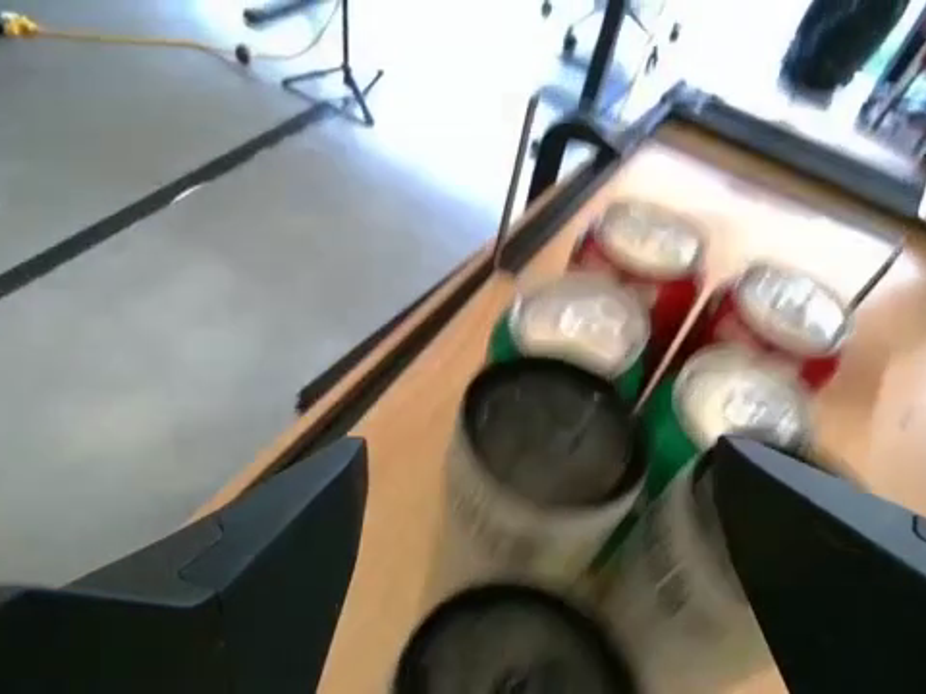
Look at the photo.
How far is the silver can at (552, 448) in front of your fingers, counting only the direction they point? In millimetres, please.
54 millimetres from the fingertips.

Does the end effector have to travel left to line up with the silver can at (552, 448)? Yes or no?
No.

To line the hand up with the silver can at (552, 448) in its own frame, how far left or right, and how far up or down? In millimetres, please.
Shift 10 millimetres to the right and 26 millimetres down.

